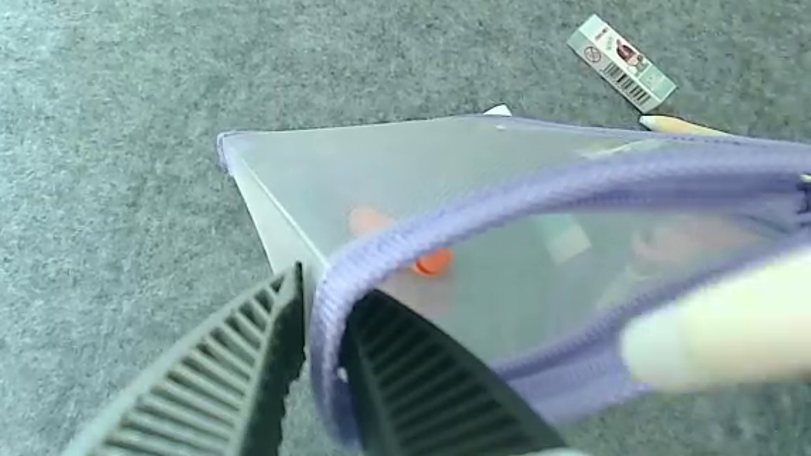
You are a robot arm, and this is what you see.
the labelled block measured length (millimetres):
61
lens-to-labelled block distance (millimetres):
354
